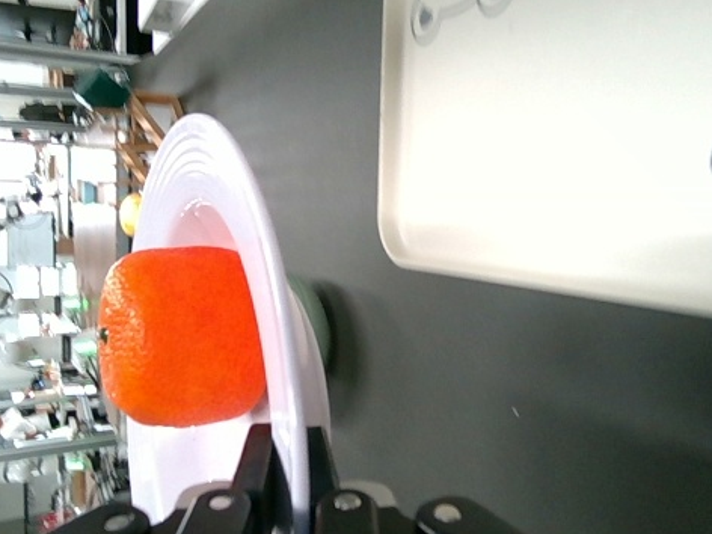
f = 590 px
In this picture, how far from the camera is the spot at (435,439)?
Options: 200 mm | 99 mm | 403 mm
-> 403 mm
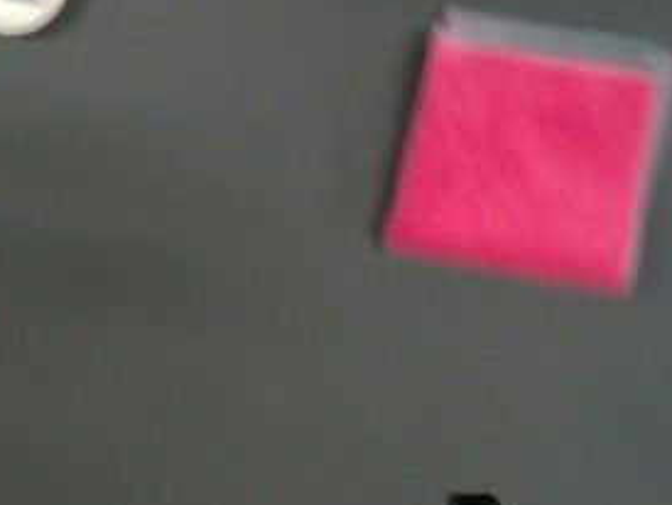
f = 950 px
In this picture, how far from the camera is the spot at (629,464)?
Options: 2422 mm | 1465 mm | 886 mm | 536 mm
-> 536 mm
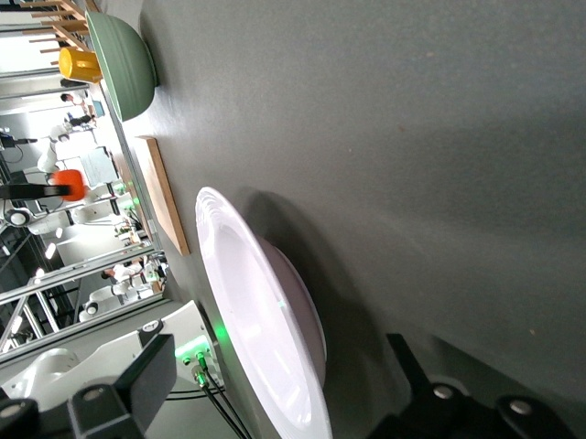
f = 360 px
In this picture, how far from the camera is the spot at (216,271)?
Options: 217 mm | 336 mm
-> 336 mm
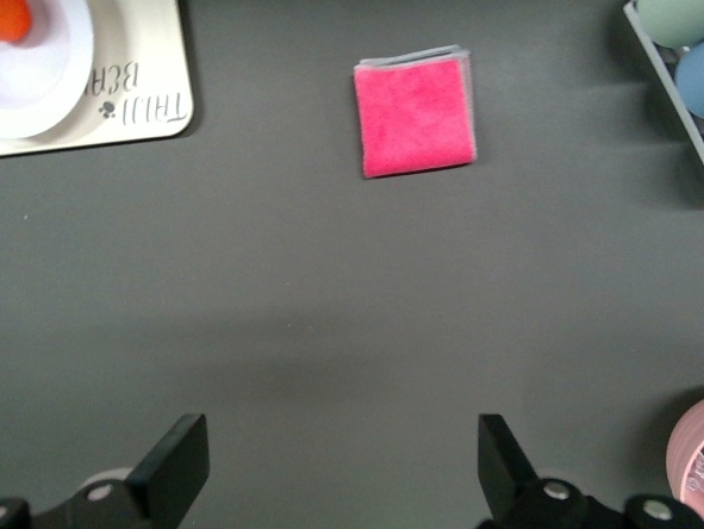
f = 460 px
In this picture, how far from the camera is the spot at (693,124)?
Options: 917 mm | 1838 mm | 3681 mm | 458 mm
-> 458 mm
